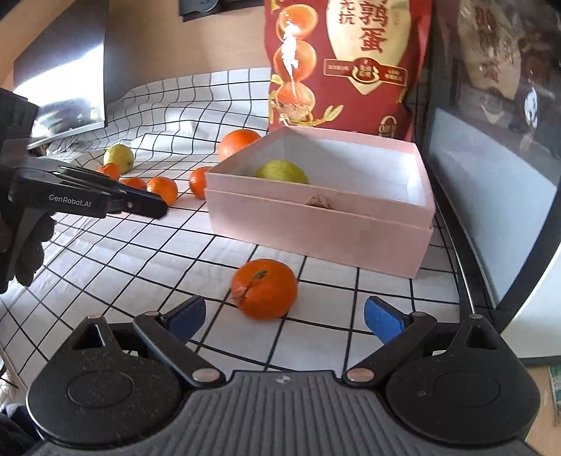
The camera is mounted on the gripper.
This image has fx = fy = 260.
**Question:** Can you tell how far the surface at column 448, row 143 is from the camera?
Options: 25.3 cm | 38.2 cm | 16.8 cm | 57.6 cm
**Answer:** 25.3 cm

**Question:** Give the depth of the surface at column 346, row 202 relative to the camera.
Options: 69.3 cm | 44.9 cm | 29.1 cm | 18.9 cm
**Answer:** 18.9 cm

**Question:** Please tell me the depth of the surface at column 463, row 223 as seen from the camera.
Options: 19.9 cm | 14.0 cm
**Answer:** 19.9 cm

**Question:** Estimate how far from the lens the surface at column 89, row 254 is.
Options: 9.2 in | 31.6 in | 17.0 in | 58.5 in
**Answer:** 9.2 in

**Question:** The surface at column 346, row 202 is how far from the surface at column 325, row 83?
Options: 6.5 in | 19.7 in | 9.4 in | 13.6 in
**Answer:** 9.4 in

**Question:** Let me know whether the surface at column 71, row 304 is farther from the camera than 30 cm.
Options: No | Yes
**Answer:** No

